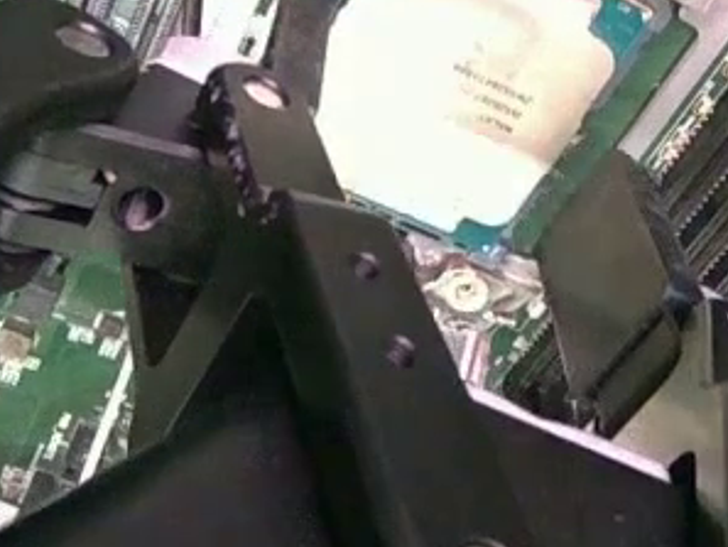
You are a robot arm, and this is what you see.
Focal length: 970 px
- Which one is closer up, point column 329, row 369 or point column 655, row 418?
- point column 329, row 369
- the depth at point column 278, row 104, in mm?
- ~111mm
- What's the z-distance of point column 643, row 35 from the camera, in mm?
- ~151mm
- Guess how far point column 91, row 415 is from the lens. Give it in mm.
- ~215mm
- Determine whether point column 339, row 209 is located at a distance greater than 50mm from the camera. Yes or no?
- yes
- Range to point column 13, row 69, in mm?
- ~92mm
